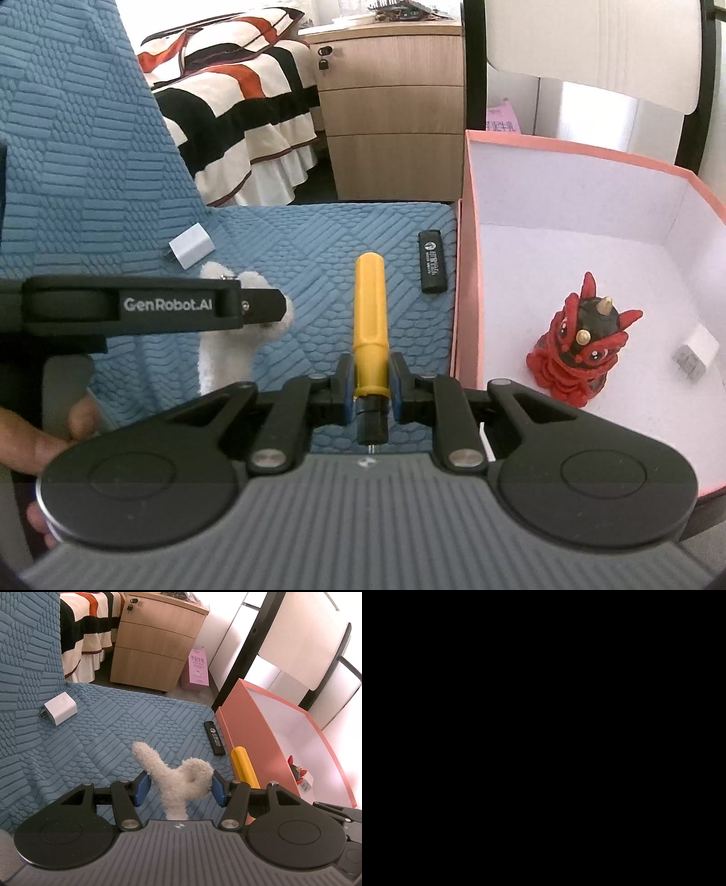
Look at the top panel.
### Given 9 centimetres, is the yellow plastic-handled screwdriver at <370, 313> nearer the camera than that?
nope

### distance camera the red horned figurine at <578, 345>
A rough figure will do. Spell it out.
eighteen centimetres

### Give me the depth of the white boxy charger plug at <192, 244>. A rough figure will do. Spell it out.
thirty-eight centimetres

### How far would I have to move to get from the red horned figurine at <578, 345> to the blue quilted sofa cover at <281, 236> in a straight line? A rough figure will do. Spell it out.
thirty-four centimetres

